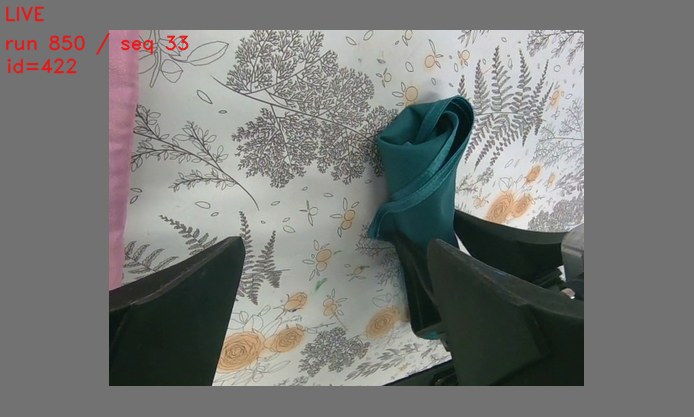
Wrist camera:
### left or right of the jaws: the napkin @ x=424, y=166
right

